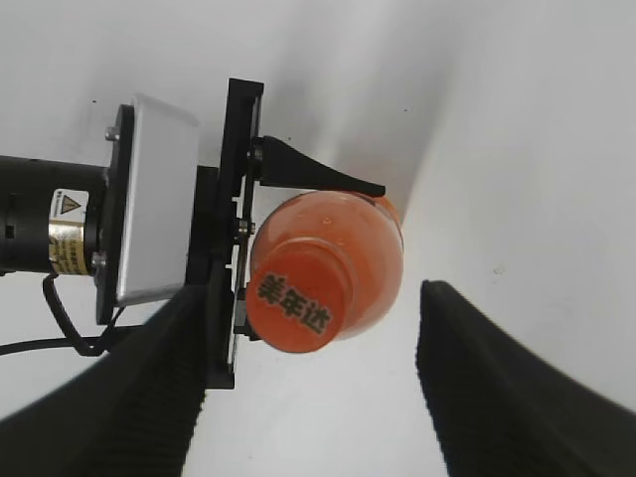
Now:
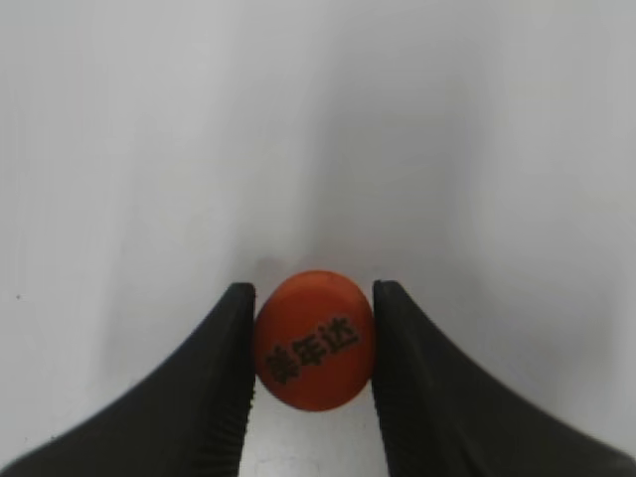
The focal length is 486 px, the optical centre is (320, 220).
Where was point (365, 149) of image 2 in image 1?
[608, 216]
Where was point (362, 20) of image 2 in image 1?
[622, 163]
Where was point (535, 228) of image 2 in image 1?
out of view
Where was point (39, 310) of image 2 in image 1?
[456, 248]
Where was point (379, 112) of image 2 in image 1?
[618, 203]
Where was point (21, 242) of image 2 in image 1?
[455, 221]
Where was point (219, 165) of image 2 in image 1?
[544, 209]
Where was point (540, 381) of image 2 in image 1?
out of view
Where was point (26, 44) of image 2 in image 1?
[475, 141]
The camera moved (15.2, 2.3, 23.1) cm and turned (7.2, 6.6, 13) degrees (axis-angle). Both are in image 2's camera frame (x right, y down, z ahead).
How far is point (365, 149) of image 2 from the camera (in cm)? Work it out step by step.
Same point in image 1: (608, 216)
Lens distortion: small
Without the rotation = (608, 216) rotated by (-7.2, -6.6, -13) degrees = (536, 220)
Shift in x = 536 - 365 = 171 px
Pixels from centre = 536 - 320 = 216 px
Depth = (focal length * move right - pixels from centre * move ahead) / shift = (486 * 15.2 - 216 * 23.1) / 171 = (7387.2 - 4989.6) / 171 = 2397.6 / 171 = 14.0 cm
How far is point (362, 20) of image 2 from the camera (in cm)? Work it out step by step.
Same point in image 1: (622, 163)
Lens distortion: small
Without the rotation = (622, 163) rotated by (-7.2, -6.6, -13) degrees = (534, 170)
Shift in x = 534 - 362 = 172 px
Pixels from centre = 534 - 320 = 214 px
Depth = (focal length * move right - pixels from centre * move ahead) / shift = (486 * 15.2 - 214 * 23.1) / 172 = (7387.2 - 4943.4) / 172 = 2443.8 / 172 = 14.2 cm
